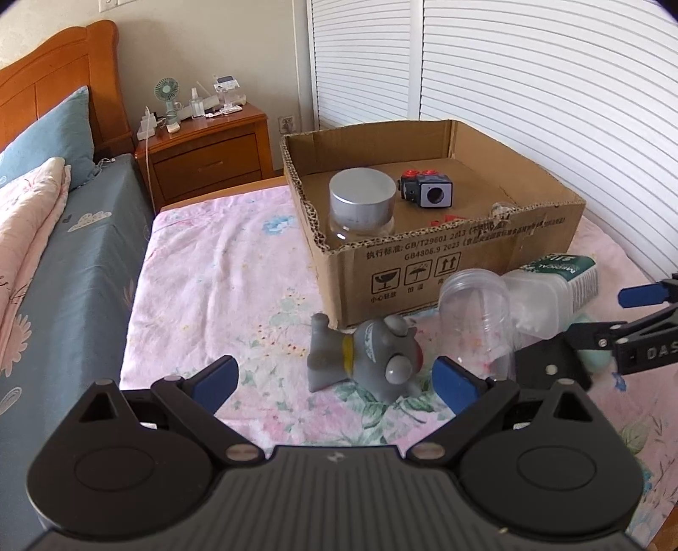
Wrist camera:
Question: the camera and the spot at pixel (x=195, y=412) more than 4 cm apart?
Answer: Yes.

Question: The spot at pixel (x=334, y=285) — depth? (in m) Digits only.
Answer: 0.196

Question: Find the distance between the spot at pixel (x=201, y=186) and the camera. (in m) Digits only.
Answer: 1.023

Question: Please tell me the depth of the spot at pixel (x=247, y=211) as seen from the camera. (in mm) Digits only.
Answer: 360

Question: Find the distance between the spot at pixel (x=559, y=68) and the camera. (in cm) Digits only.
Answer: 34.4

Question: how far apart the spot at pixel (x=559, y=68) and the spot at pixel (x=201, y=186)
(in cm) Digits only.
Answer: 110.5

